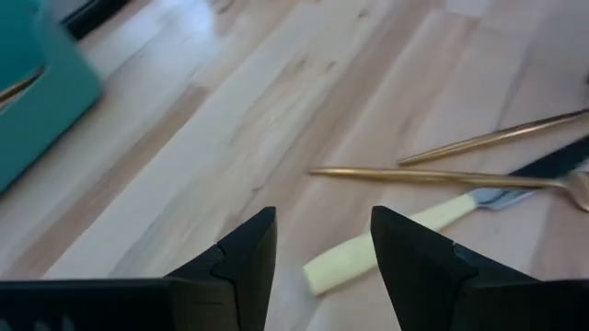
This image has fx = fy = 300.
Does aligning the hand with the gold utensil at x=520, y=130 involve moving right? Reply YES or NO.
YES
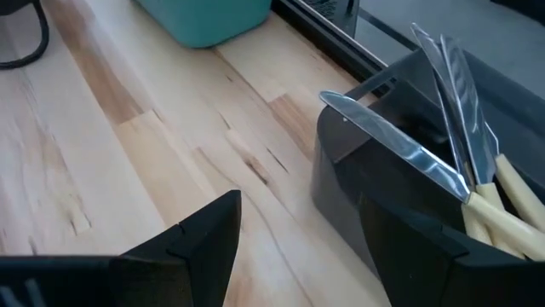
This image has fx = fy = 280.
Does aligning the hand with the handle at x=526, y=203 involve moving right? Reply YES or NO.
YES
